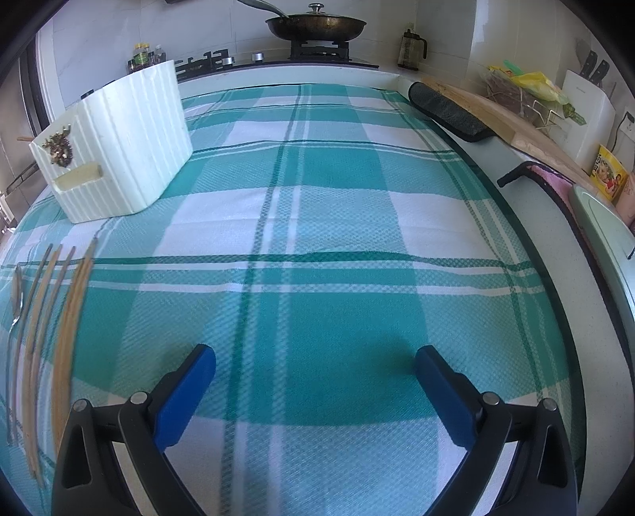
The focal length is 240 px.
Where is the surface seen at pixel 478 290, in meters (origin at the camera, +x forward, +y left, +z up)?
(0.133, -0.108, -0.010)

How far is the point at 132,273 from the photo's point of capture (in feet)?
0.460

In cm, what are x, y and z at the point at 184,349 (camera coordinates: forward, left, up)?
(11.2, 6.9, -4.0)

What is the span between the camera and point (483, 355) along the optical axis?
10.8 cm

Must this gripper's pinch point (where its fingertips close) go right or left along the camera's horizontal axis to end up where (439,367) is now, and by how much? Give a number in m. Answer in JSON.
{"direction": "right", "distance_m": 0.050}

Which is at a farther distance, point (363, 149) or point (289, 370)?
point (363, 149)

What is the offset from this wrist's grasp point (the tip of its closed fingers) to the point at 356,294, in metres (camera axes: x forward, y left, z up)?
(0.004, -0.023, 0.026)

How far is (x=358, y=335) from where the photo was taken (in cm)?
11.9

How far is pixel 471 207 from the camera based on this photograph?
0.594 ft

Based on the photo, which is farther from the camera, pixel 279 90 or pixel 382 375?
pixel 279 90

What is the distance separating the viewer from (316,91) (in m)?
0.406

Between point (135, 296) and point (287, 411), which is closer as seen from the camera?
point (287, 411)

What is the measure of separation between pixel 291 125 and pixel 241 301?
26.0cm

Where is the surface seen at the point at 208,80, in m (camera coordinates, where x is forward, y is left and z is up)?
(0.410, 0.255, 0.472)

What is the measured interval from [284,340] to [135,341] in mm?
91

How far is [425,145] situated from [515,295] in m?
0.216

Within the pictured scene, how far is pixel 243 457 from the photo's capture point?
0.274 ft

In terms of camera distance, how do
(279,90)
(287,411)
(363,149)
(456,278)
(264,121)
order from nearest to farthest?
1. (287,411)
2. (456,278)
3. (363,149)
4. (264,121)
5. (279,90)

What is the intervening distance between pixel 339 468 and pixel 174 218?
20.2cm

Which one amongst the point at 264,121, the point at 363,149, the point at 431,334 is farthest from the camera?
the point at 264,121

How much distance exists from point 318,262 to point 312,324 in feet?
0.132

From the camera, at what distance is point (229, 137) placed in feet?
0.860

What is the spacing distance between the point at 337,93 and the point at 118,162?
0.434 m

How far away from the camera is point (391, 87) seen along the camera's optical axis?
0.428 meters

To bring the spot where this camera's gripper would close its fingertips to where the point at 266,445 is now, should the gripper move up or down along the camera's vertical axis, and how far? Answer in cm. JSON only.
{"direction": "down", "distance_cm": 4.0}

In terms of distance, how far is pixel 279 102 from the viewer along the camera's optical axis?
1.174 feet

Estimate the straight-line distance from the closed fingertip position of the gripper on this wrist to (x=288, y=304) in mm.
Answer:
25
